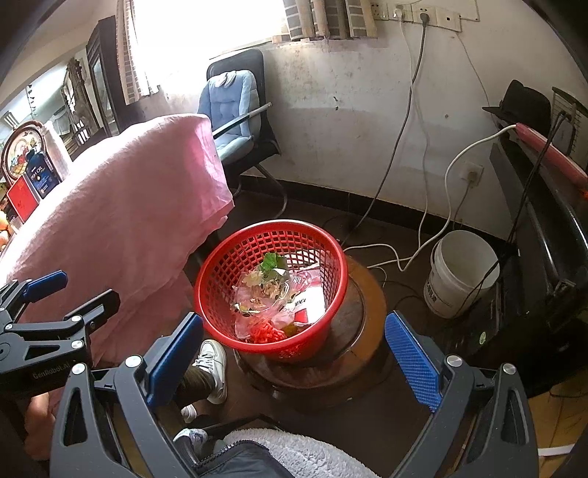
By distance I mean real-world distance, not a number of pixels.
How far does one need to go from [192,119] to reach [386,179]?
871mm

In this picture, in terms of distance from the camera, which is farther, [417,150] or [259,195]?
[259,195]

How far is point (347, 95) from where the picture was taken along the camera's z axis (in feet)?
2.396

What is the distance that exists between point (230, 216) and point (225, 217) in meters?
0.920

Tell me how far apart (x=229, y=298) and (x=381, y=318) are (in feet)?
0.921

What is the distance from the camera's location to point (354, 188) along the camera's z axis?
106.5cm

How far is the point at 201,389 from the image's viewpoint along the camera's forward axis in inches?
20.88

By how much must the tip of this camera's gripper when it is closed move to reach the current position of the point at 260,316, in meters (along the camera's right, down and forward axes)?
(-0.050, 0.054, 0.170)

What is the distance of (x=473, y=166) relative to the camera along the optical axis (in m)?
0.644

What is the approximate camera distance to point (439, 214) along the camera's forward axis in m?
0.893

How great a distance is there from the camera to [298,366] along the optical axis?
0.376 metres

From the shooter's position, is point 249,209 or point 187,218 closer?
point 187,218

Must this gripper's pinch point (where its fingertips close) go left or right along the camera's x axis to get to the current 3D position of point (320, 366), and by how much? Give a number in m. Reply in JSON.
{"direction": "right", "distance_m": 0.044}

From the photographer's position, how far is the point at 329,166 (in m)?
1.044

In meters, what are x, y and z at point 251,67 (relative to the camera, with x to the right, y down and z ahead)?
(-0.186, -0.776, 0.712)

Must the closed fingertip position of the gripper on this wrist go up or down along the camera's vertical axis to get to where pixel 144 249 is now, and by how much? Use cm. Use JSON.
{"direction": "up", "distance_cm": 3.8}

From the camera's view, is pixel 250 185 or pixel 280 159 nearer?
pixel 280 159

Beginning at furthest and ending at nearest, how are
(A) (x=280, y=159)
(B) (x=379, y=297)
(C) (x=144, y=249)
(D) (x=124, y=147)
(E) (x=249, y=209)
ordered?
1. (E) (x=249, y=209)
2. (A) (x=280, y=159)
3. (B) (x=379, y=297)
4. (C) (x=144, y=249)
5. (D) (x=124, y=147)

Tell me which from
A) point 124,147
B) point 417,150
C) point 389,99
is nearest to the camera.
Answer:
point 124,147

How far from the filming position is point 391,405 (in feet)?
1.939

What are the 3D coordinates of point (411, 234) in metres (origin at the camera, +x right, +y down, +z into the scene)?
(0.576, -0.079, 1.018)

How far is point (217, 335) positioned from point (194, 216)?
21.4cm

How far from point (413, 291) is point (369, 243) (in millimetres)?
313

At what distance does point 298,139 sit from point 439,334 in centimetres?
105.3

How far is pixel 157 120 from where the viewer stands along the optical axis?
25.7cm

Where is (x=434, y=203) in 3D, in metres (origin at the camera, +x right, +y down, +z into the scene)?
(0.632, -0.211, 0.873)

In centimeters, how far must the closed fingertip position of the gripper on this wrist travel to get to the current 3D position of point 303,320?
15.3
